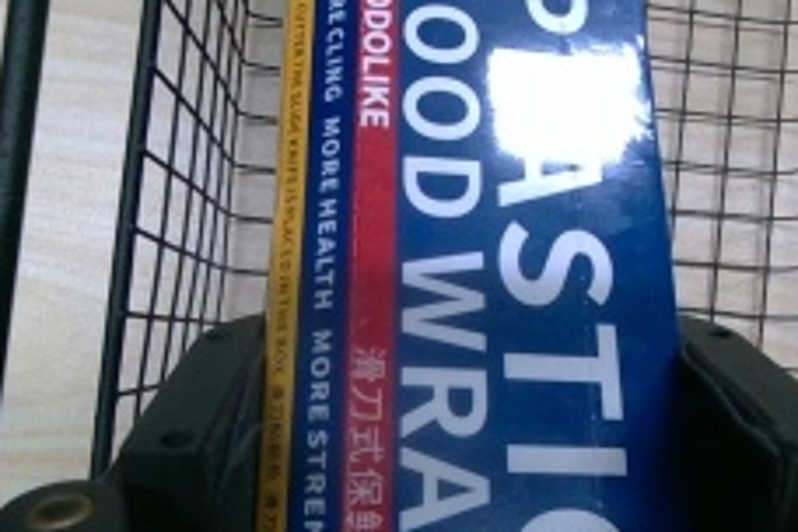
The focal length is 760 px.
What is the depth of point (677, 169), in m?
0.196
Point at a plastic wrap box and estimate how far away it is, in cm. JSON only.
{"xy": [488, 337], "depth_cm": 7.6}
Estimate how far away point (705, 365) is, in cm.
7.8
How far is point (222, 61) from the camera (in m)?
0.189
